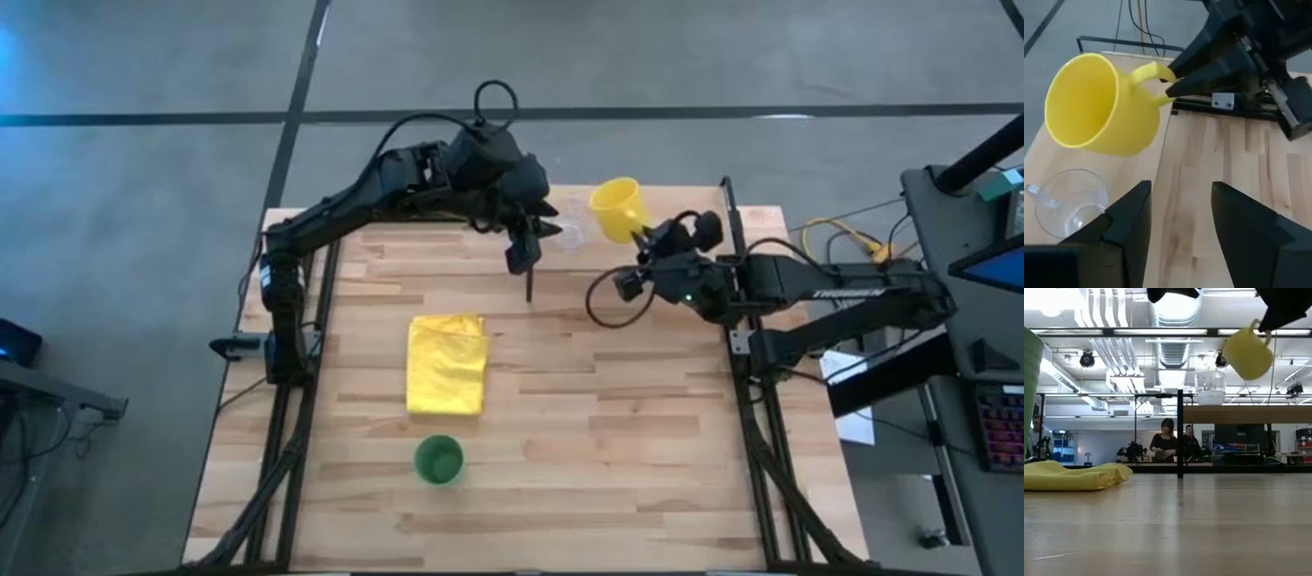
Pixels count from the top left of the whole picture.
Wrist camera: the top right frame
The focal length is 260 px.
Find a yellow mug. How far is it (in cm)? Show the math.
Pixel: (1101, 104)
Opposite edges: (1046, 95), (1159, 112)
Span in the image = √((1159 − 1046)² + (112 − 95)²) = 114 px
Physical span ≈ 10.4 cm
Depth = focal length × physical span ÷ span in the image = 260 × 10.4 ÷ 114 = 23.7 cm
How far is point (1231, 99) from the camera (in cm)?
59.7
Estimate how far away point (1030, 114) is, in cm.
179.8
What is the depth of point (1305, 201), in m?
0.491
